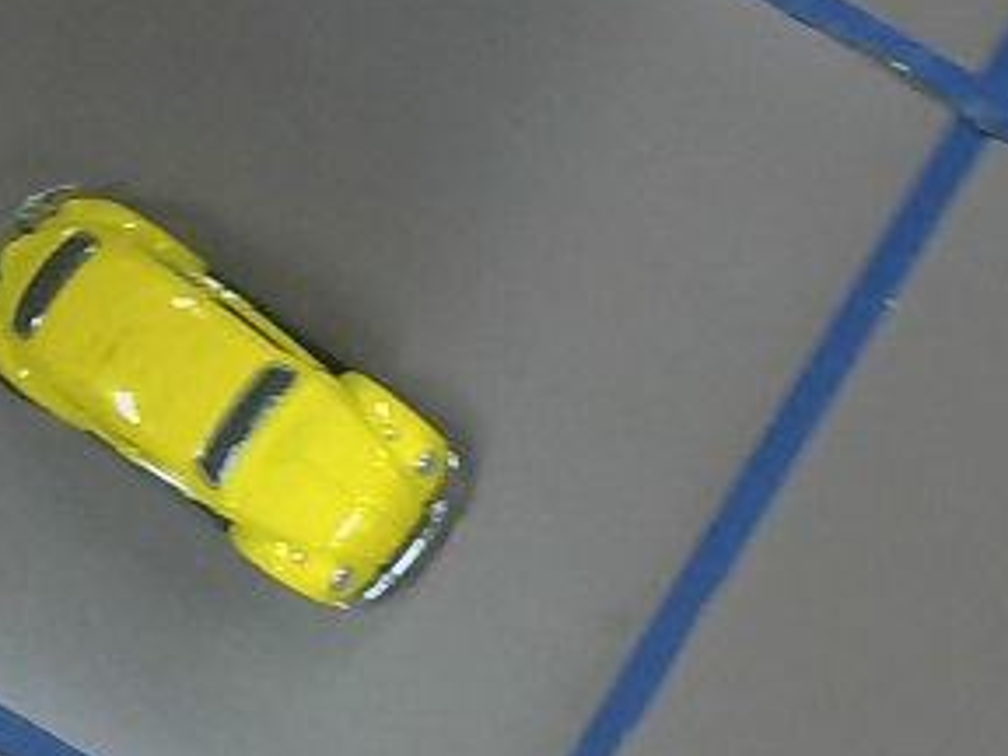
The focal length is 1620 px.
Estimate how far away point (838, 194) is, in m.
0.38
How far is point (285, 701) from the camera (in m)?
0.37
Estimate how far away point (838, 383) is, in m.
0.38
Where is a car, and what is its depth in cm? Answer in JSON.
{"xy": [103, 320], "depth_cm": 34.0}
